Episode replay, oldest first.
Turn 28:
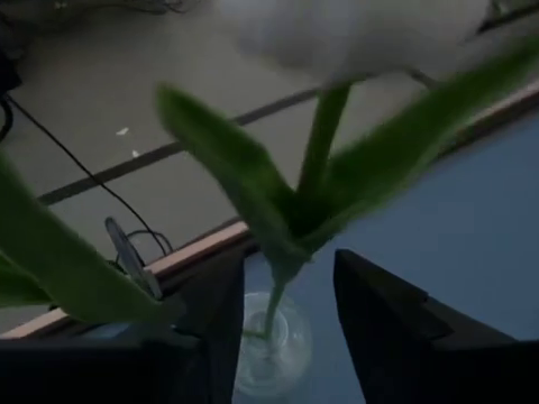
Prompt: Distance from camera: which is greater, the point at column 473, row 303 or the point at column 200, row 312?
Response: point at column 473, row 303

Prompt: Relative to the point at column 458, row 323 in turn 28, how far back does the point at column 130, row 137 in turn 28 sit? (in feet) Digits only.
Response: 5.4

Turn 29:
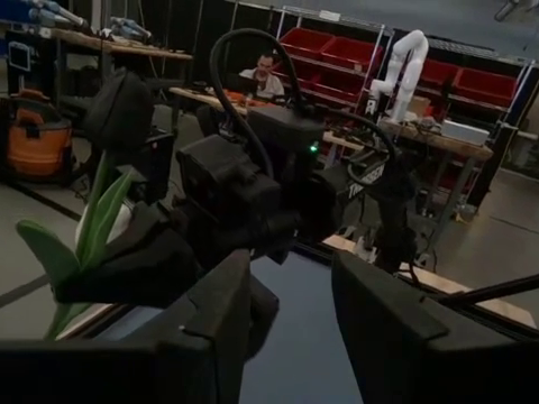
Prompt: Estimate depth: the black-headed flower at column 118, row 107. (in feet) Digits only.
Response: 0.7

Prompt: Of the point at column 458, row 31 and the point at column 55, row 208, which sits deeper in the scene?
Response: point at column 458, row 31

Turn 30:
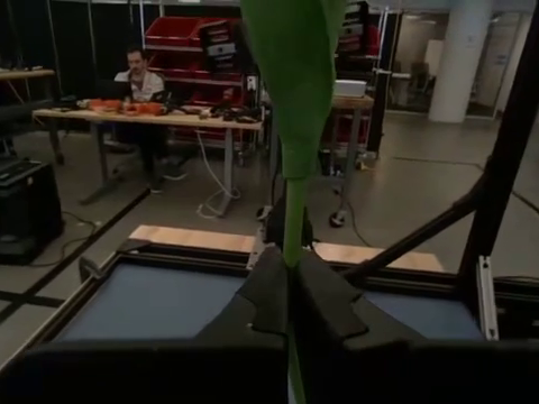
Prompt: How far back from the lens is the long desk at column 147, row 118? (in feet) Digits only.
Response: 8.9

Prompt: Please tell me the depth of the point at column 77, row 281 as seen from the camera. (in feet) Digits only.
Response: 6.8

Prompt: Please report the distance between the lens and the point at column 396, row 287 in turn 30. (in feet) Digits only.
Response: 2.4

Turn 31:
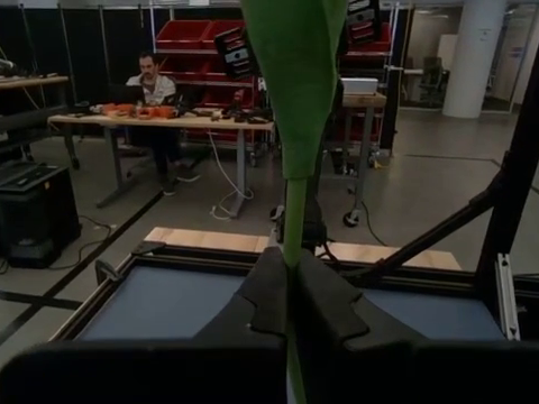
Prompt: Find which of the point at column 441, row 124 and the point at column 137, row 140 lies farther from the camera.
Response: point at column 441, row 124

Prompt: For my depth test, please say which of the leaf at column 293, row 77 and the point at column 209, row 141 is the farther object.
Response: point at column 209, row 141

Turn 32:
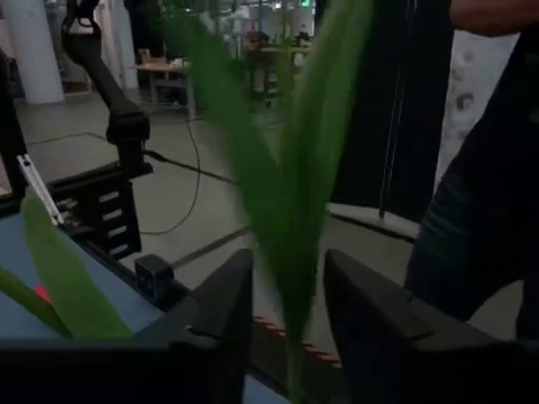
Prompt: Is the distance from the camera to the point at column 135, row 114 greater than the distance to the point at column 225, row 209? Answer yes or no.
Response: No

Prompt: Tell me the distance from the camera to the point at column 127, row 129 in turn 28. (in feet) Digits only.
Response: 5.8

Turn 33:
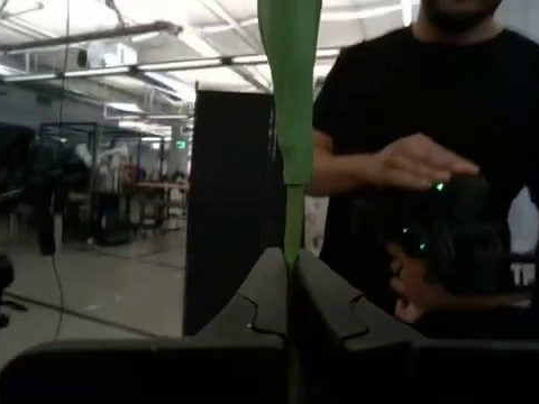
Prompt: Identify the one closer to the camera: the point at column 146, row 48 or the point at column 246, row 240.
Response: point at column 246, row 240

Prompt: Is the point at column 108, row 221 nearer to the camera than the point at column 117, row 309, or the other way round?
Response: point at column 117, row 309

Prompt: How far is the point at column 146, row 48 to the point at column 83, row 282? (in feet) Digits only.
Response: 9.1

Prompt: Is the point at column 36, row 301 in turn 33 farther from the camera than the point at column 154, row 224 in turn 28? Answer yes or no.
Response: Yes

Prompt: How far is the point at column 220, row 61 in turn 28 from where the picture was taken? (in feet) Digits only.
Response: 6.8

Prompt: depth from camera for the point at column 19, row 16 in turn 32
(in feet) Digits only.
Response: 16.6

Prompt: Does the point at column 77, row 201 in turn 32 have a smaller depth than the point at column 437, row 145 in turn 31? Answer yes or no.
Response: Yes

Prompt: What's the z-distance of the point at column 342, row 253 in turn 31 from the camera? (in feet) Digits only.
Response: 2.8

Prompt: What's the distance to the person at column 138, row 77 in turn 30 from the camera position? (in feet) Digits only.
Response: 10.9

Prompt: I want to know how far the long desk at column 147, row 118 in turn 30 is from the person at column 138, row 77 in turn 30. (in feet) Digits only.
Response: 2.8

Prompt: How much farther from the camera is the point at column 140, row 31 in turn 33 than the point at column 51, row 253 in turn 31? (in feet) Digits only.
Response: 4.9

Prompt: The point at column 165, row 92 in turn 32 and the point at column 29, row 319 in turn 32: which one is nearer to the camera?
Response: point at column 29, row 319 in turn 32

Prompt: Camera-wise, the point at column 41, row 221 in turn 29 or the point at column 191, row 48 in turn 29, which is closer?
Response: point at column 41, row 221 in turn 29

